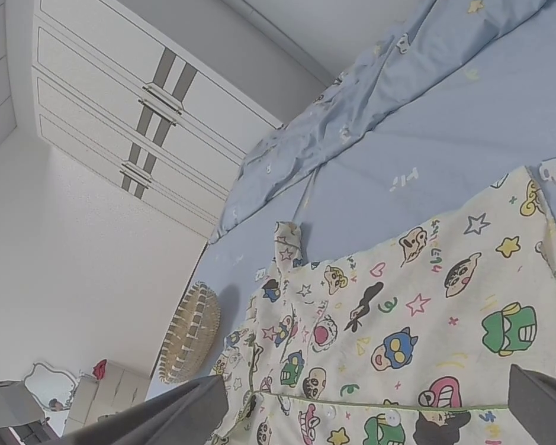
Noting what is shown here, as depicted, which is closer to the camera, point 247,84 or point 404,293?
point 404,293

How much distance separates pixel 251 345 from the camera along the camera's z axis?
1.715ft

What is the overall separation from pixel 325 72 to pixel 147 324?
2.67 meters

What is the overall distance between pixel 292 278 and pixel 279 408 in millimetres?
211

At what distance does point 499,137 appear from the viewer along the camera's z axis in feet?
0.95

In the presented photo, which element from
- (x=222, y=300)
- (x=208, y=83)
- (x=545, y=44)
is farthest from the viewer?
(x=208, y=83)

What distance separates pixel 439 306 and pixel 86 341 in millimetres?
3462

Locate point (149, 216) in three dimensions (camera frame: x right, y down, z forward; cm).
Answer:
(-110.3, -4.9, 263.4)

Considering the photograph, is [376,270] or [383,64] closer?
[376,270]

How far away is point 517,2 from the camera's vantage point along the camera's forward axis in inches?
13.16

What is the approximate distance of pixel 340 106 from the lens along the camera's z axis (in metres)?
0.70

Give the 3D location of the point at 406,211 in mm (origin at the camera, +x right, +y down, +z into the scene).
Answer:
(165, -15, 375)

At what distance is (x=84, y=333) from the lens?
2.79 m

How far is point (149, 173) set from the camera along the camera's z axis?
2.16 m

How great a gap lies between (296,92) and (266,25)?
0.43 metres

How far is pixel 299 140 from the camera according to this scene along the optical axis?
0.88 m

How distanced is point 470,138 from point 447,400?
1.030 ft

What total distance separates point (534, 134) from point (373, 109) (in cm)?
38.6

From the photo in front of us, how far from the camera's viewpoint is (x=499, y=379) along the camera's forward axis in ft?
0.54

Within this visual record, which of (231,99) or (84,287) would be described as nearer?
(231,99)

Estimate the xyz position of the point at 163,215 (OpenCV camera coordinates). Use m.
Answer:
(-0.978, -0.058, 2.628)

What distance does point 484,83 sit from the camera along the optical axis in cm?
36.5

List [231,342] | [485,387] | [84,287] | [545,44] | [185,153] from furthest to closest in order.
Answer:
[84,287] > [185,153] > [231,342] > [545,44] > [485,387]
